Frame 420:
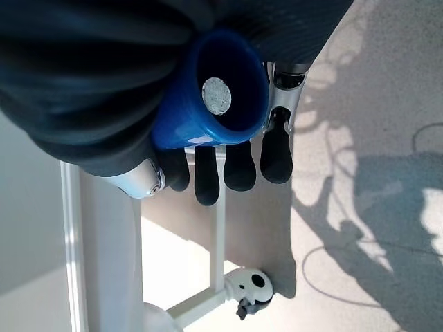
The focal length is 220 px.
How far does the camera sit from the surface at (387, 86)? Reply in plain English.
That's 415 millimeters.
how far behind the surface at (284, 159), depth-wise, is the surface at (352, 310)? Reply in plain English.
Around 362 millimeters deeper.
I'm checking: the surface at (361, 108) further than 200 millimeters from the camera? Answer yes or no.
yes
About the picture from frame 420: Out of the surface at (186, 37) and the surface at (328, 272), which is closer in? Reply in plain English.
The surface at (186, 37), I think.
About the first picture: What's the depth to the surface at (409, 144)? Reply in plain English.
Somewhere near 401 millimeters.
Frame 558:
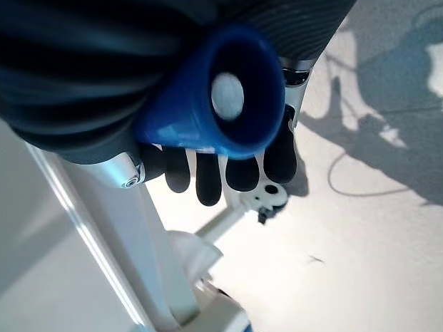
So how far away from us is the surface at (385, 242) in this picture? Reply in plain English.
Somewhere near 537 millimeters.
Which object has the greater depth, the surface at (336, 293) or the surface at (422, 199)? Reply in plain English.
I think the surface at (336, 293).
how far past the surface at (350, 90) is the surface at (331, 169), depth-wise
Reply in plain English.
About 83 millimeters.
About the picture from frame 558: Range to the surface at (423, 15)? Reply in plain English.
It's 362 millimeters away.
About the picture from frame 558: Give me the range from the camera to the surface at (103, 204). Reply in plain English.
185 millimeters from the camera.
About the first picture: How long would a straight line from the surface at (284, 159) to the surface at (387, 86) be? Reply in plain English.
About 451 millimeters, straight-line.
